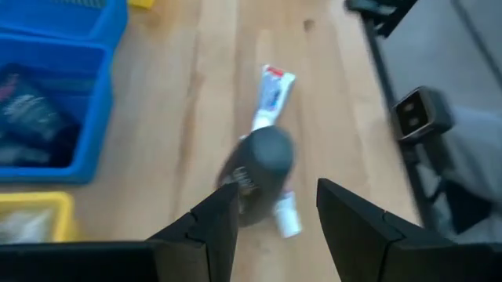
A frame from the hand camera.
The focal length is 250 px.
Robot, how far are your fingertips from the thumb-sized dark bottle at pixel (256,168) in cm? Answer: 2.3
